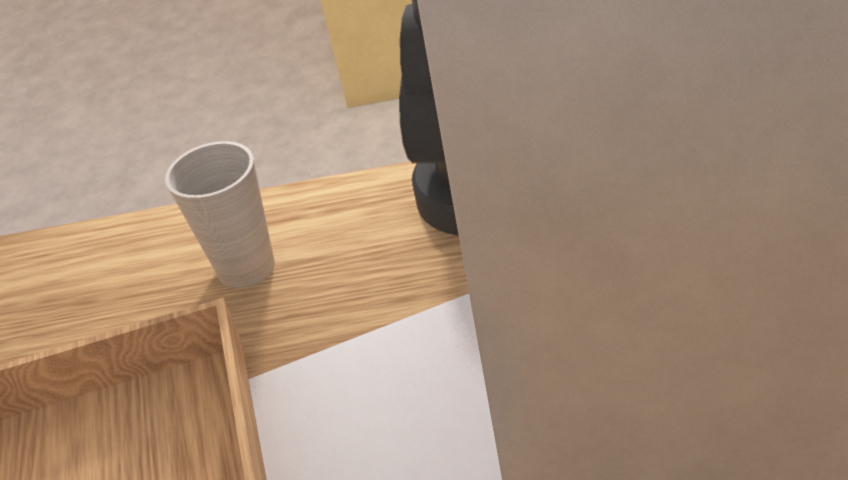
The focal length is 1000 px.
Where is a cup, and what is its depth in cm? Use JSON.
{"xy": [225, 211], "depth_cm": 81.5}
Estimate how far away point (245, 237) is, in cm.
84.3
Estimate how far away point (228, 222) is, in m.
0.82
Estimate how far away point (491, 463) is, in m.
0.70
